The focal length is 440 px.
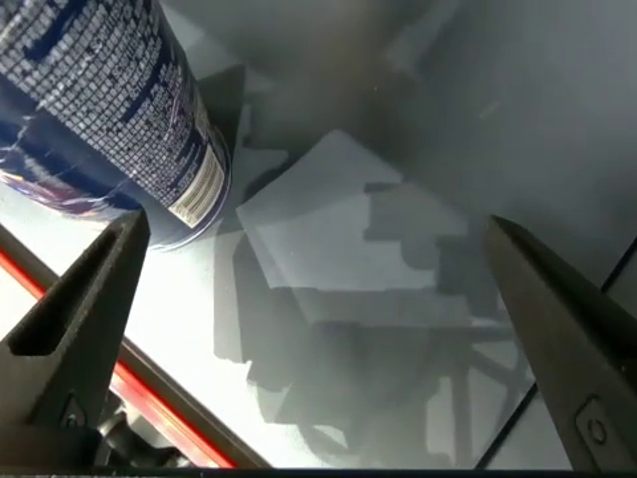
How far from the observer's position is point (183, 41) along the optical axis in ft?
0.691

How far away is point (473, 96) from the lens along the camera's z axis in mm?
207

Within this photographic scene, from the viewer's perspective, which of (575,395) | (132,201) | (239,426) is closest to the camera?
(575,395)

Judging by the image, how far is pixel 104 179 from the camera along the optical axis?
10.7cm

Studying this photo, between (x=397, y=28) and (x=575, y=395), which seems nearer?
(x=575, y=395)

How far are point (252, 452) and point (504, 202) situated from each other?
0.150 meters

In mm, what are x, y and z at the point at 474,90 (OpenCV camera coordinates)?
(72, -69, 208)

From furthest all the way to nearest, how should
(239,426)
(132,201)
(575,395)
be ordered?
(239,426), (132,201), (575,395)

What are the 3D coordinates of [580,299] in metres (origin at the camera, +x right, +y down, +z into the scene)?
(0.053, 0.012, 0.092)

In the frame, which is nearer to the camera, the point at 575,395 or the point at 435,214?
the point at 575,395

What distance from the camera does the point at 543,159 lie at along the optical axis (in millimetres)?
202

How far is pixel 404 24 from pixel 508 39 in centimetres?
5.0

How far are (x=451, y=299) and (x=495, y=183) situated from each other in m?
0.056

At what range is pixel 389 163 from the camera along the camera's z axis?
200 millimetres

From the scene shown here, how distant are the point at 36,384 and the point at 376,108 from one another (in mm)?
176

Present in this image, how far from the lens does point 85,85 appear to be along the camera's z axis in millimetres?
81

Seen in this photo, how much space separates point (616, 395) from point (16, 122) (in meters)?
0.116

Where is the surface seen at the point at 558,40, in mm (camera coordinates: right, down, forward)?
(112, -94, 214)

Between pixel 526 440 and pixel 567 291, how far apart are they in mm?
112

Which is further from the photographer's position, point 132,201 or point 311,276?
point 311,276

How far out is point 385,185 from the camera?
19.7cm

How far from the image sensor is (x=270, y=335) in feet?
0.601

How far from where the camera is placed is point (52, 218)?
19.2cm
